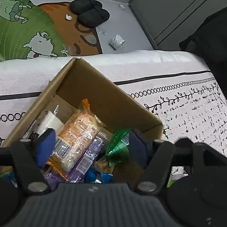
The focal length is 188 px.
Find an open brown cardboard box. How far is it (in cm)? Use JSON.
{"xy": [94, 96], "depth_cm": 25.5}
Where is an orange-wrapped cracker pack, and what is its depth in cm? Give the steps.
Location: (76, 133)
Edges: (60, 129), (87, 147)
Size in pixels = √((87 - 60)² + (147 - 129)²) = 32 px
True size ≈ 4.0 cm
Depth = focal length × true size / size in pixels = 188 × 4.0 / 32 = 23.5 cm
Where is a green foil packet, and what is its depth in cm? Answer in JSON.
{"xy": [118, 143], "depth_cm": 22.8}
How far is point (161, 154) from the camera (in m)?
0.083
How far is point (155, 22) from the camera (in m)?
1.315
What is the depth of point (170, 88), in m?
0.425
